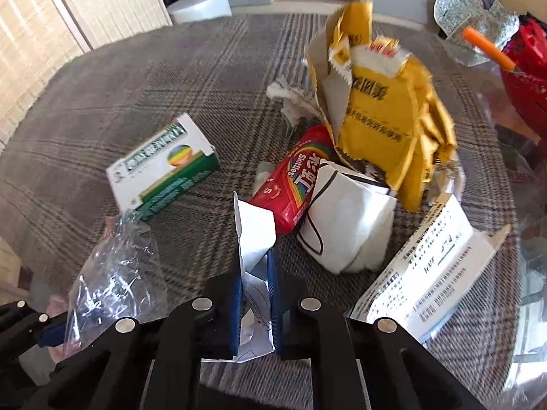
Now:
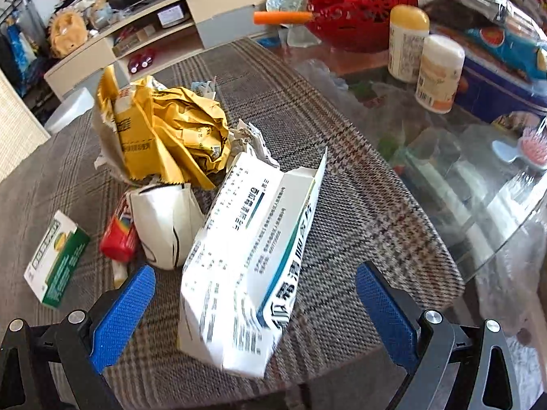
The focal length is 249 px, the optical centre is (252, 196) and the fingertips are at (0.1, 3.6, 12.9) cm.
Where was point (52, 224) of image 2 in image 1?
[171, 126]
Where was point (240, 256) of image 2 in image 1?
[415, 298]
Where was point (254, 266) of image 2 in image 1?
[420, 312]
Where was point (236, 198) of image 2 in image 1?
[436, 240]
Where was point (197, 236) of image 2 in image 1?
[395, 265]
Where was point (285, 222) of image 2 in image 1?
[460, 283]
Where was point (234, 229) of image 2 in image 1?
[424, 271]
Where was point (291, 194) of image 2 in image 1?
[472, 258]
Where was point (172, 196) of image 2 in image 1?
[383, 202]
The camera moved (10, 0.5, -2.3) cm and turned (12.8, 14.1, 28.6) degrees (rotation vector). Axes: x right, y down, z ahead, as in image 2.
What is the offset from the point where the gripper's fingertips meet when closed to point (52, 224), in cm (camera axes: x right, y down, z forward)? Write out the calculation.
Match in image 1: (171, 126)
Lens distortion: too large to triangulate
Depth ≈ 22.3 cm
Right of the camera ≈ -23.8 cm
Down from the camera ≈ 3.3 cm
From the fingertips = (right, down, depth) - fingertips = (-23.8, 3.3, 22.3) - (0.1, 3.6, 12.9) = (-23.9, -0.3, 9.4) cm
Would the fingertips close on that exact spot? no
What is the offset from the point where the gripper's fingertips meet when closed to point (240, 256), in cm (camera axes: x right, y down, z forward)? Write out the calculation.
Match in image 1: (415, 298)
Lens distortion: too large to triangulate
Depth ≈ 14.3 cm
Right of the camera = (x - centre x) * depth / focal length = (240 - 252) * 14.3 / 249 = -0.7 cm
Down from the camera = (y - centre y) * depth / focal length = (256 - 196) * 14.3 / 249 = 3.4 cm
From the fingertips = (right, down, depth) - fingertips = (-0.7, 3.4, 14.3) - (0.1, 3.6, 12.9) = (-0.8, -0.2, 1.4) cm
Would the fingertips close on that exact spot? maybe
